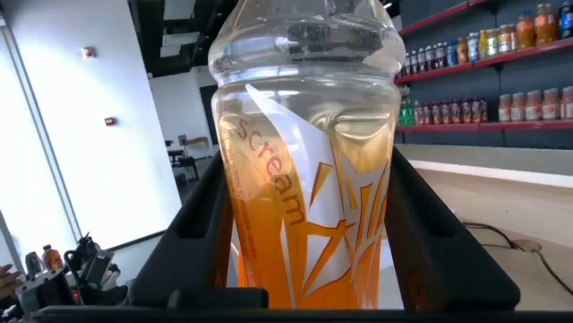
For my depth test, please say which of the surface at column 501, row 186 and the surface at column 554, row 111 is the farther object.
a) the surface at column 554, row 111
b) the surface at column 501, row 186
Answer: a
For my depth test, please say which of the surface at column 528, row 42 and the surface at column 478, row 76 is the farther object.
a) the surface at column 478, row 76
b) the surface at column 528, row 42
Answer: a
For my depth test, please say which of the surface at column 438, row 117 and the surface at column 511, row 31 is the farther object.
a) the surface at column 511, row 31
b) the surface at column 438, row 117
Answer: b
